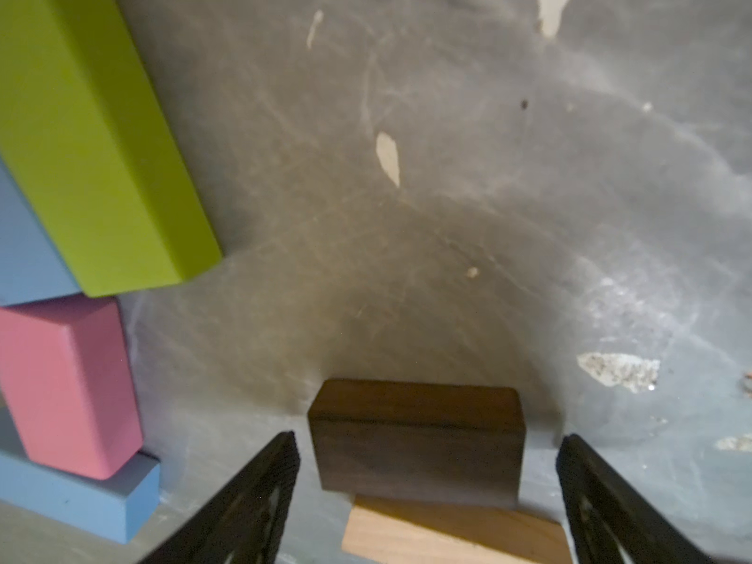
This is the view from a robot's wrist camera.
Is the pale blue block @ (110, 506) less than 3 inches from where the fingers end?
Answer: no
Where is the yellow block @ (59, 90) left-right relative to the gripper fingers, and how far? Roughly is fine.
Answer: left 3 inches
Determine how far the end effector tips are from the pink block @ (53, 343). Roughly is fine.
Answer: 4 inches
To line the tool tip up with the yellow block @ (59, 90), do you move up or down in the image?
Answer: up
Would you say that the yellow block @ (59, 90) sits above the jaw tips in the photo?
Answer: yes
